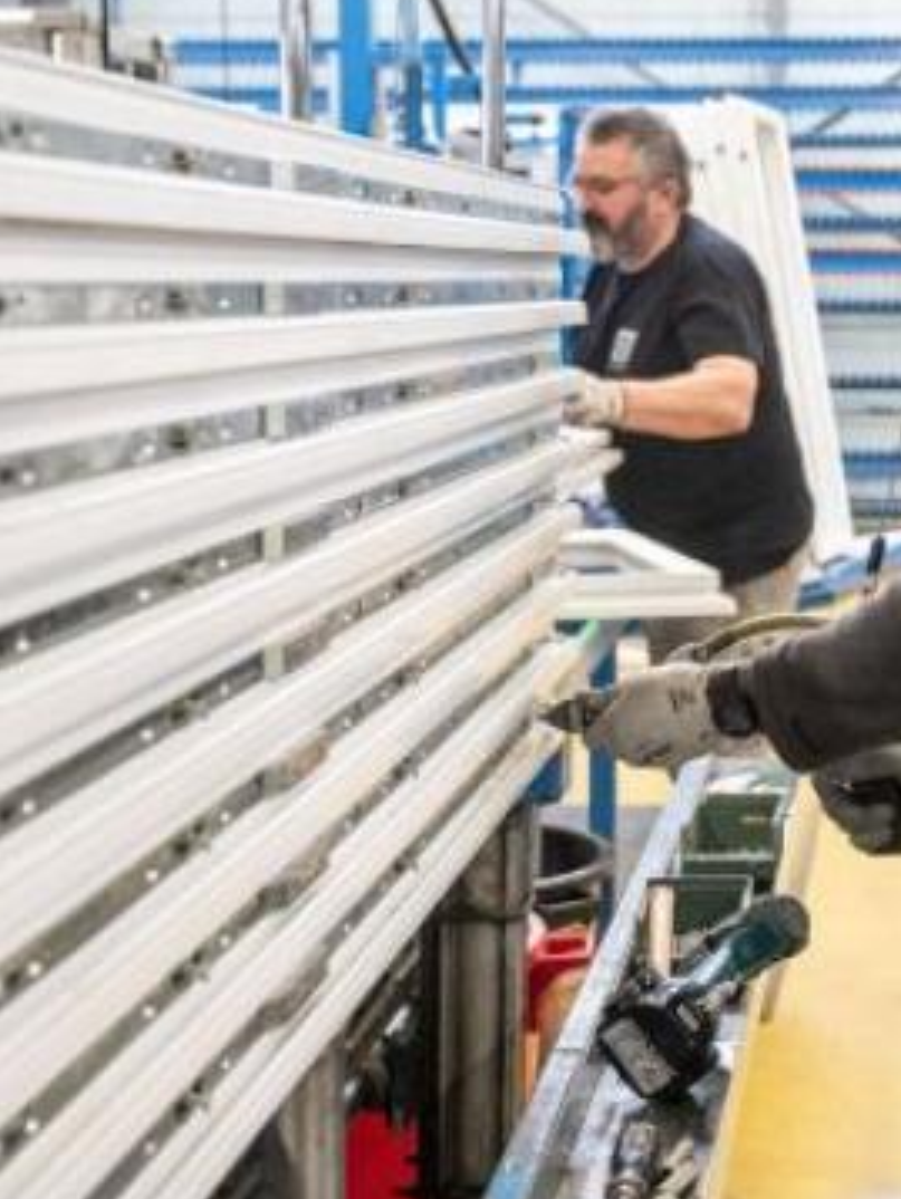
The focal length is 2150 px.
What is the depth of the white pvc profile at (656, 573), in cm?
332.2
